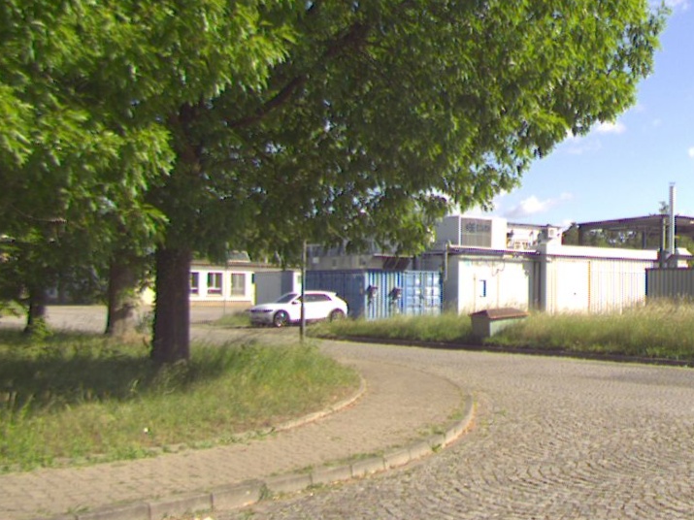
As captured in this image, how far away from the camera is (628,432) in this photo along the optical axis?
10395 mm

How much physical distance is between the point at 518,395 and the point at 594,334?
12.3 m

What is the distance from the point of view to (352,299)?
159ft

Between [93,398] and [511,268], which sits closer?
[93,398]

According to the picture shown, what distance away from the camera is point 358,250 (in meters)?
13.5

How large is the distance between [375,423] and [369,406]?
5.44 ft

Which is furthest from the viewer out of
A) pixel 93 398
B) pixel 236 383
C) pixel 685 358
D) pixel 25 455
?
pixel 685 358

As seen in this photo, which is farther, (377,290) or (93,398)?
(377,290)

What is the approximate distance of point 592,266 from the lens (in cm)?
5556

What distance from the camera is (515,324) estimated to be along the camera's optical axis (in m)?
29.3

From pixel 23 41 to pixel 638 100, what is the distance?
8410mm

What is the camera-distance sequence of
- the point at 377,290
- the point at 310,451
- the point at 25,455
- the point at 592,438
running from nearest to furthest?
the point at 25,455 → the point at 310,451 → the point at 592,438 → the point at 377,290

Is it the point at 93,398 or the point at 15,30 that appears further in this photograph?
the point at 93,398

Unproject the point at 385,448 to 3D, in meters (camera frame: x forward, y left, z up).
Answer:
(8.84, -0.37, -1.66)

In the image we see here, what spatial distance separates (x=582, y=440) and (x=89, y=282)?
21.0 m

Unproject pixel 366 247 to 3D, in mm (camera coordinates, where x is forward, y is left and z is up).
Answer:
(13268, -302, 158)

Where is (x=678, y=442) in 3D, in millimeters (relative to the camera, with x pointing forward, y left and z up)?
(9572, -3450, -1836)

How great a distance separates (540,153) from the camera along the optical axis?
12.9 metres

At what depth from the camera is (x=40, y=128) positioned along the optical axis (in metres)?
6.53

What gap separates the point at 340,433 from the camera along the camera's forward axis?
9828 millimetres

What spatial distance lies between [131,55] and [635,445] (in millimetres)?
5852

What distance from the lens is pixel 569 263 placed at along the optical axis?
54.5 meters

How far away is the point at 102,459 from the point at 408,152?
157 inches
